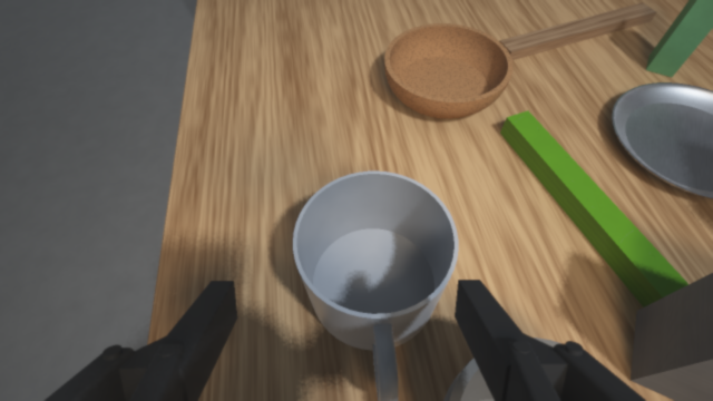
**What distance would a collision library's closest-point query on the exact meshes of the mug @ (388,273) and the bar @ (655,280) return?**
12 cm

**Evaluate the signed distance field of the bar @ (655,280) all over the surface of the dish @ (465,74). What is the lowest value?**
2 cm

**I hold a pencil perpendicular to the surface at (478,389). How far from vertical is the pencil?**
74°

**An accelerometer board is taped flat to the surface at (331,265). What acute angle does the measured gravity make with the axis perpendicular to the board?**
0°

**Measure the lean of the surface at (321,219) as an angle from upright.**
0°

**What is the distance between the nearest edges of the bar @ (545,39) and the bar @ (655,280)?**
10 cm

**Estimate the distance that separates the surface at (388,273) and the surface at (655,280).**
18 cm

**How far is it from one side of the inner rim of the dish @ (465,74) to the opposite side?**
11 cm

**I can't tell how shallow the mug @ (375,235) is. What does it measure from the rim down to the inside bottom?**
7 cm

